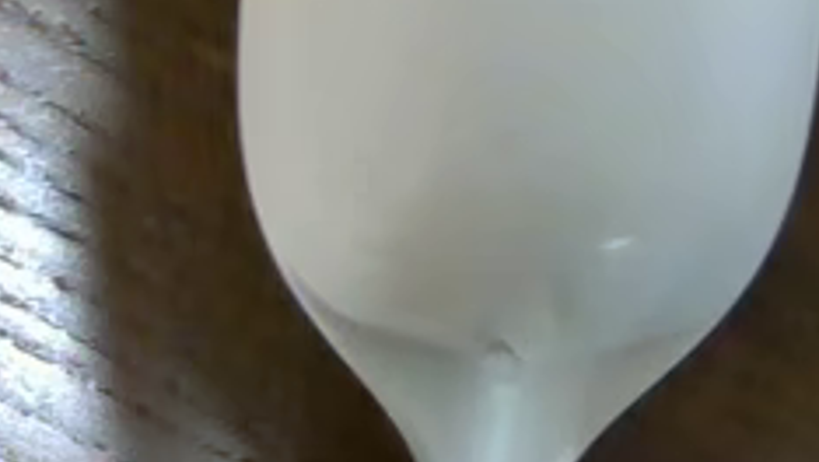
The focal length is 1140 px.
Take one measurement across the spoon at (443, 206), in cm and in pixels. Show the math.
True size ≈ 3.7 cm
Endpoints: (257, 206), (785, 206)
Apparent size = 785 - 257 = 528 px
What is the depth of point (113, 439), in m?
0.09
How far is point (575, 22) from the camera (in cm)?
7.4
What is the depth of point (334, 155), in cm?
7.8
